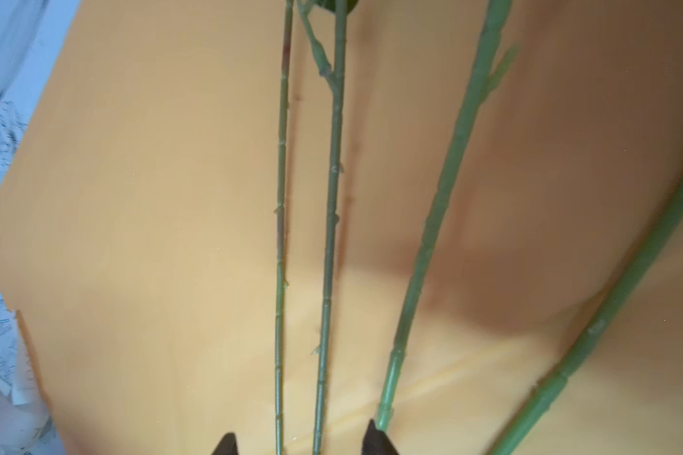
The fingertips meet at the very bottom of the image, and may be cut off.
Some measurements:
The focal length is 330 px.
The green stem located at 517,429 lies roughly 8.4cm from the fingertips.
